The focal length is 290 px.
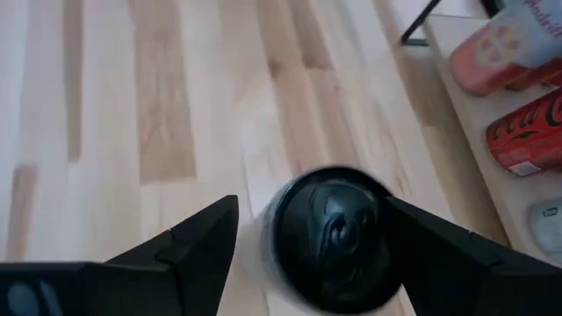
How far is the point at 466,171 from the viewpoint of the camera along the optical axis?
0.34 meters

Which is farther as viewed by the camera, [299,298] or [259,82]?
[259,82]

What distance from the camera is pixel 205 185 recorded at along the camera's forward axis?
0.26 meters

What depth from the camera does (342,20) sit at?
375mm

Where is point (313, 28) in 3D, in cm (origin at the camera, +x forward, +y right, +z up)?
(35.7, 3.7, 16.5)

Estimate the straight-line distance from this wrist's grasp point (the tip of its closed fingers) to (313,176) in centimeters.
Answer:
1.2

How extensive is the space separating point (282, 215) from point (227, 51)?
0.26 metres

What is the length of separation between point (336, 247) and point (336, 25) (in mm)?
343

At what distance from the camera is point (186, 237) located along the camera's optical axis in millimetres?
71

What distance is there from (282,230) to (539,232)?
11.55 inches

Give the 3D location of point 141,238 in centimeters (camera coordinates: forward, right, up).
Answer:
(23.1, -11.6, -6.4)

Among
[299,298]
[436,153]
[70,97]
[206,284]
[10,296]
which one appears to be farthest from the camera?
[436,153]

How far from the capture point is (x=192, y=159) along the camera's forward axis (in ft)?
0.86

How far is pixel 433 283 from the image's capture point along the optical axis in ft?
0.24

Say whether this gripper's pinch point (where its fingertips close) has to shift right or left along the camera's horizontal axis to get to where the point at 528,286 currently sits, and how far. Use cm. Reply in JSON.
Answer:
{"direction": "right", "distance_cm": 3.3}

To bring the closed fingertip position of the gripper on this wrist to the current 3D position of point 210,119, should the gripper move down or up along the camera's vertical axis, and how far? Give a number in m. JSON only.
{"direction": "up", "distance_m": 0.058}

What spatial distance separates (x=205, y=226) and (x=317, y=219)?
42 mm

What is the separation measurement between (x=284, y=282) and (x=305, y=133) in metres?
0.22

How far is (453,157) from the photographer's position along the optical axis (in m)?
0.34

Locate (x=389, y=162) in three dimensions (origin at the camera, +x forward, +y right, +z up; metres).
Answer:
(0.317, 0.117, -0.003)

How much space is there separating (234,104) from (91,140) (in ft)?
0.43

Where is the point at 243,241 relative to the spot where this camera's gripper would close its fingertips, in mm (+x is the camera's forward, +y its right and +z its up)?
(140, -46, -53)

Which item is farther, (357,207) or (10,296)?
(357,207)

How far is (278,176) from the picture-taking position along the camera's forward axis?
278mm

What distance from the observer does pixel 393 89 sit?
35.6 cm

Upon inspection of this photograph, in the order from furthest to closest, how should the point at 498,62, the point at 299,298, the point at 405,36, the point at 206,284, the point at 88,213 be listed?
the point at 405,36 → the point at 498,62 → the point at 88,213 → the point at 299,298 → the point at 206,284
